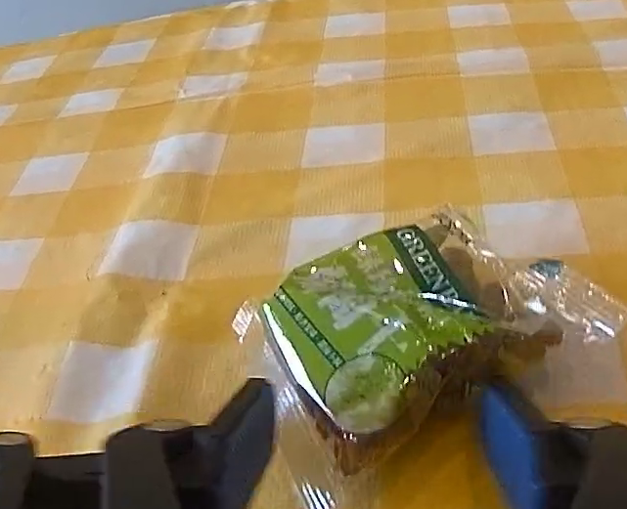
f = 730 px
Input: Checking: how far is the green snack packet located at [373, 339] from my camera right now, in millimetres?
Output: 159 millimetres
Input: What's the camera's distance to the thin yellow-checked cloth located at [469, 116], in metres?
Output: 0.272 metres
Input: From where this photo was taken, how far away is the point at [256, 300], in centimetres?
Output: 21.5 centimetres
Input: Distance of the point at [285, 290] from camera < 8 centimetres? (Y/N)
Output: N
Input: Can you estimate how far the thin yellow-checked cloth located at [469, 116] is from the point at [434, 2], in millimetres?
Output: 119 millimetres
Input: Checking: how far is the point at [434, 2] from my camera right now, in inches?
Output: 14.2 inches
